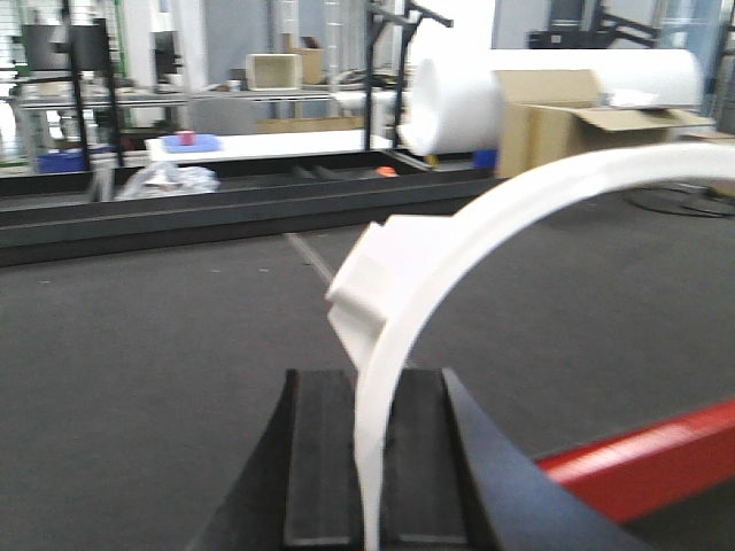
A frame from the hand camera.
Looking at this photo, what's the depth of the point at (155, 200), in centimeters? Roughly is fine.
About 146 cm
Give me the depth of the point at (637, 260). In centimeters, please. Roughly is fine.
About 119 cm
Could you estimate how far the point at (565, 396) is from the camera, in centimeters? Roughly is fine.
About 74 cm
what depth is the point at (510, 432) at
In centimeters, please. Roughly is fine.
About 67 cm
